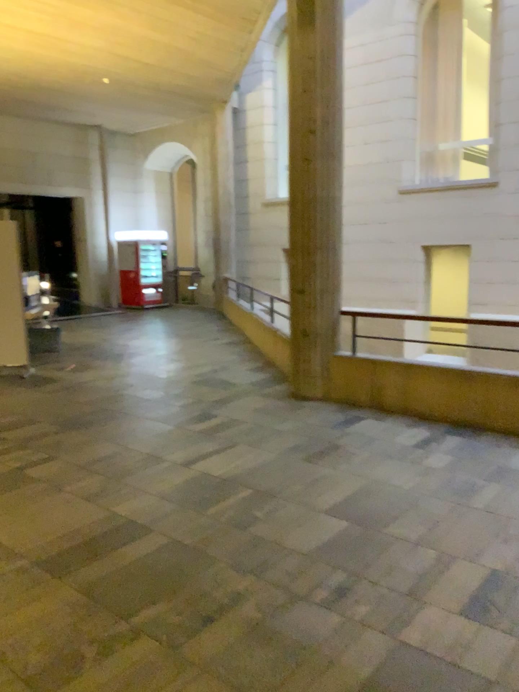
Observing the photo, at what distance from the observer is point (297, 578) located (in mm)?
2727

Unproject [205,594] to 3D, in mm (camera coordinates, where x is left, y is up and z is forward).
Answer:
(239, -1157, 2611)

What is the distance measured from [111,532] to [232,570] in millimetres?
792

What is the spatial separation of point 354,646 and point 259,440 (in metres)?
2.47

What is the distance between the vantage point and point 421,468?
4035mm

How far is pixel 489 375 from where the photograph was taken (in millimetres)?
4875

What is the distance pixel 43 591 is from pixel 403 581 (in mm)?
1651

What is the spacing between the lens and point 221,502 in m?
3.56

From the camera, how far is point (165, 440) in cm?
467

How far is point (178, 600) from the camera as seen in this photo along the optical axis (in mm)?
2570

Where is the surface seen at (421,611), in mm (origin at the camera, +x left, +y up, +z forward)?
(-695, -1160, 2463)

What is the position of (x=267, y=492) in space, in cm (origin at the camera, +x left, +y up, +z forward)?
(-6, -98, 370)

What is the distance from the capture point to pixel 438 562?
9.32 feet

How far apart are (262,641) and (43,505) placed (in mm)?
1826

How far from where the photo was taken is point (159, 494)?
12.1 feet

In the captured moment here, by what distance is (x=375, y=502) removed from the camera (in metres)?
3.51
